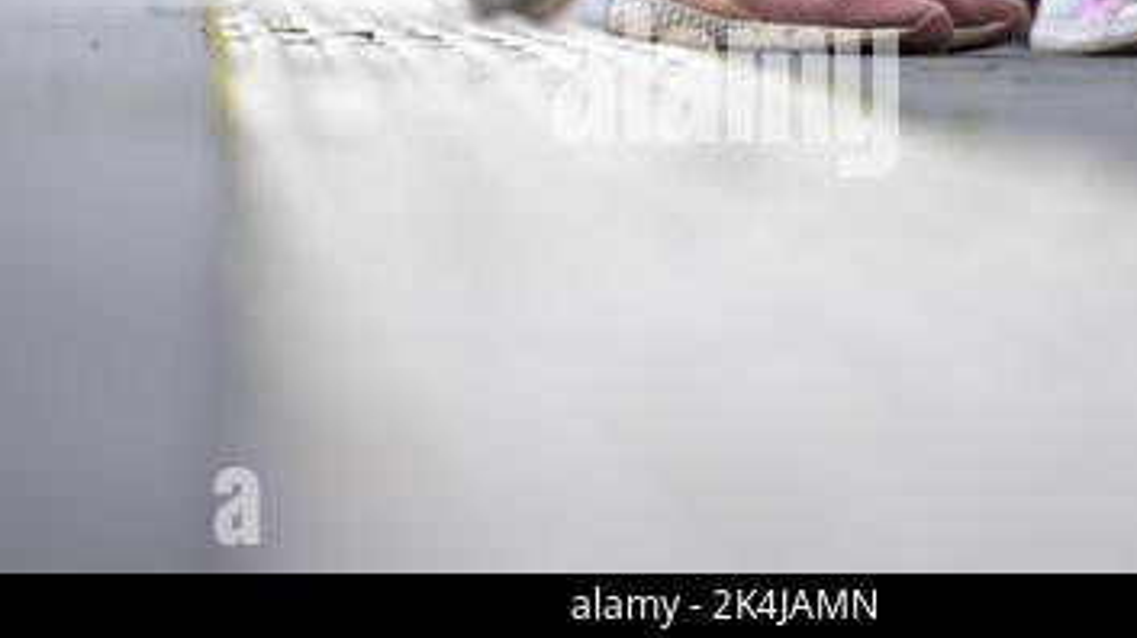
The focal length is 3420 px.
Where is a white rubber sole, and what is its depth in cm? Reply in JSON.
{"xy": [758, 37], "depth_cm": 258.2}
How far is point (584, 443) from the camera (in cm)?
188.5
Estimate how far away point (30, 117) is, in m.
2.12
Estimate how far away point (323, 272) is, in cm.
192.9
